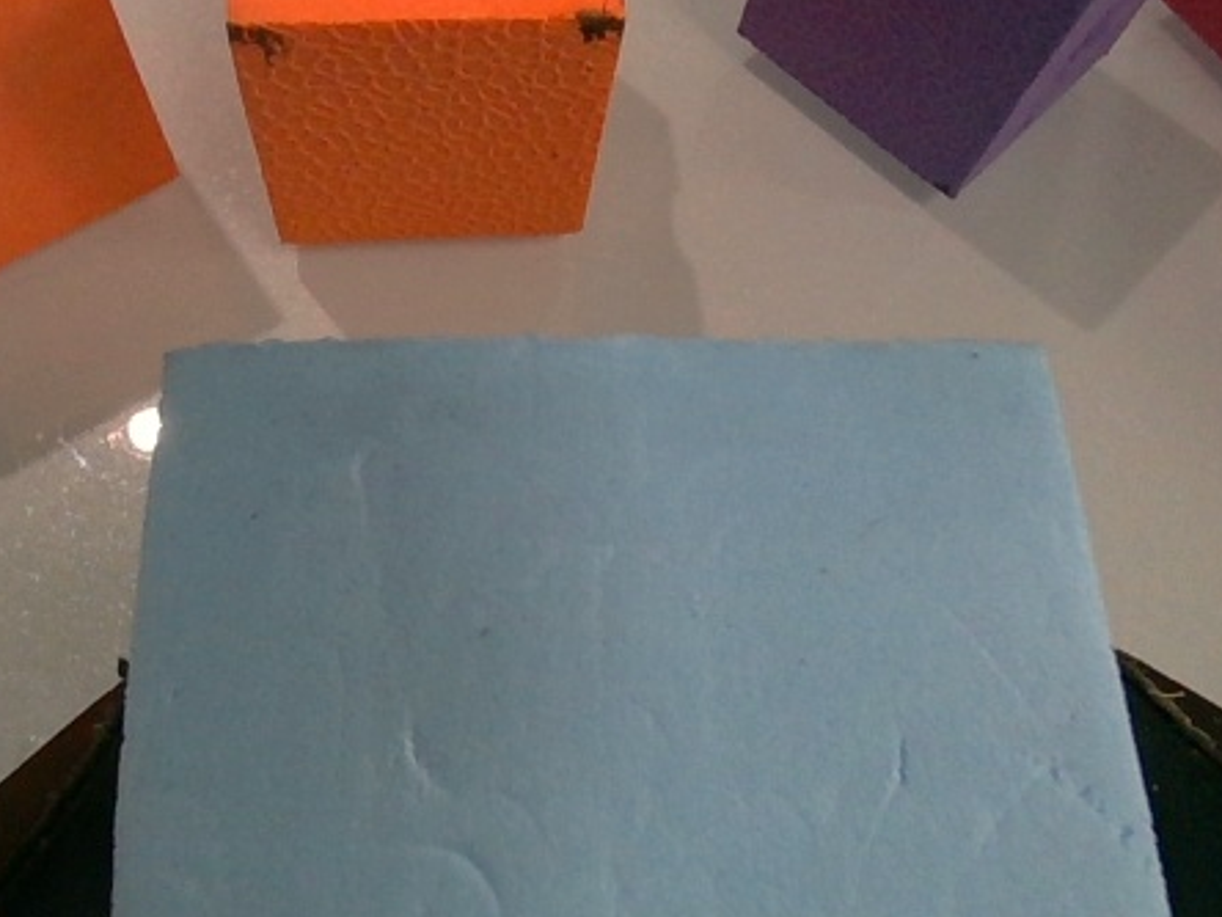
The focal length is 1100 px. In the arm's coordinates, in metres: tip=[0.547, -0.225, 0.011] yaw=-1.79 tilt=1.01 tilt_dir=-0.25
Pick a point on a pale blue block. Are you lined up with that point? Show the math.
Pale blue block: pixel (631, 720)
Spot straight below the gripper: (588, 662)
Gap right in the image ≈ -0.002 m
Gap up in the image ≈ -0.013 m
Image right, in the arm's axes = (cos(yaw), sin(yaw)) = (cos(-1.79), sin(-1.79)) = (-0.217, -0.976)
Image up, in the arm's axes = (-sin(yaw), cos(yaw)) = (0.976, -0.217)
Move = gap right * image right + gap up * image up = -0.002 * (-0.217, -0.976) + (-0.013) * (0.976, -0.217) = (-0.012, 0.005) m
New position = tip + move = (0.547, -0.225) + (-0.012, 0.005) = (0.535, -0.220) m
Distance to move = sqrt((-0.012)^2 + 0.005^2) = 0.013 m
Lined up (within 0.02 m)? 0.013 < 0.02, so yes
